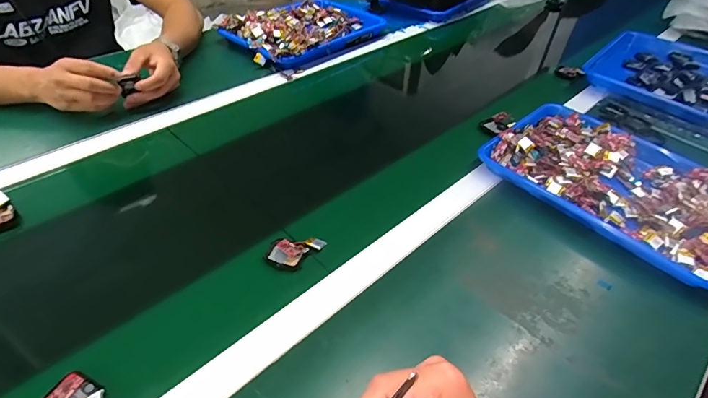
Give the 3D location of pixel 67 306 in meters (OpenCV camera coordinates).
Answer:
(-0.541, 0.204, 0.770)

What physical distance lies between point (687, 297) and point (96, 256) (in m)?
0.972

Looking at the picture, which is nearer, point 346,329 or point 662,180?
point 346,329

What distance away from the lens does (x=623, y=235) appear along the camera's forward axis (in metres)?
0.502

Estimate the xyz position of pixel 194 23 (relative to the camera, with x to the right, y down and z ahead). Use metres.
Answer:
(-0.336, -0.369, 0.873)

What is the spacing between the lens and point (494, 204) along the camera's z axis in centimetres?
57.8

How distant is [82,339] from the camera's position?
78.3 centimetres

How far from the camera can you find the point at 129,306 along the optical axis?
2.798 ft

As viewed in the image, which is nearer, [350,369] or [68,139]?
[350,369]

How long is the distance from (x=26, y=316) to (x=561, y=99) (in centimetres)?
113.6

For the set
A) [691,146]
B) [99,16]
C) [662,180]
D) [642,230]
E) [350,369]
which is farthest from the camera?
[99,16]

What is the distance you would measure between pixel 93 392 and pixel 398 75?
6.620ft

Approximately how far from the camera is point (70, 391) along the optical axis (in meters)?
0.355

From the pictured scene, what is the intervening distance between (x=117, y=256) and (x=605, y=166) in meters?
0.927

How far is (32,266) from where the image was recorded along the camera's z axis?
73.6cm

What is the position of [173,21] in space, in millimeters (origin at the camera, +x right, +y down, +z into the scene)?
(-369, -363, 848)

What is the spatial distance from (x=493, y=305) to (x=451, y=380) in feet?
0.654

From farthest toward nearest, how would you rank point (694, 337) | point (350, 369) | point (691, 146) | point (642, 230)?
point (691, 146)
point (642, 230)
point (694, 337)
point (350, 369)

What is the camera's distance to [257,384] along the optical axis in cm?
37.1

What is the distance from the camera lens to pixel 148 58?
0.690 meters

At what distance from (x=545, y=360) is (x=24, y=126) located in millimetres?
797

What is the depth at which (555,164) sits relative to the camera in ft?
1.951

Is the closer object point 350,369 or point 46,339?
point 350,369
